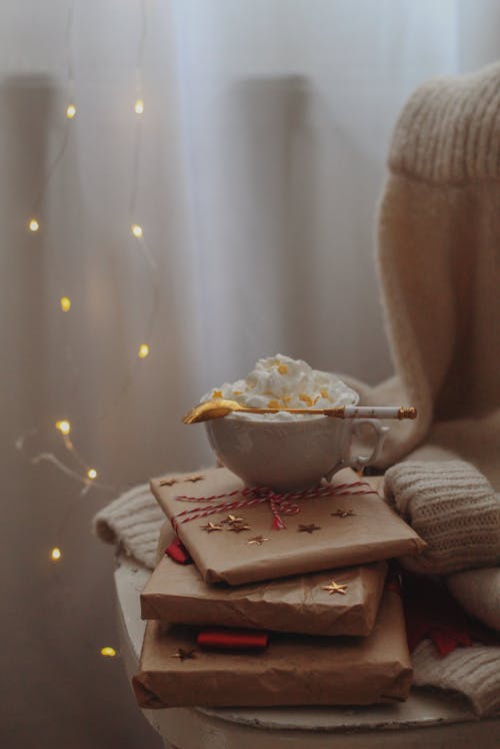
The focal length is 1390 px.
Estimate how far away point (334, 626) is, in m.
0.777
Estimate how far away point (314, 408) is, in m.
0.892
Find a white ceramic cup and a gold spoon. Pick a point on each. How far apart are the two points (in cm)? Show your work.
White ceramic cup: at (289, 448), depth: about 88.2 cm
Gold spoon: at (334, 412), depth: about 88.3 cm
Gap across the image: about 3.7 cm
Depth gap = 88.3 - 88.2 = 0.1 cm
Total distance = sqrt(gap across the image^2 + depth gap^2) = sqrt(3.7^2 + 0.1^2) = 3.7 cm
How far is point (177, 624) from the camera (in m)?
0.810
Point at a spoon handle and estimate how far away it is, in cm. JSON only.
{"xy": [349, 411], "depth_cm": 88.5}
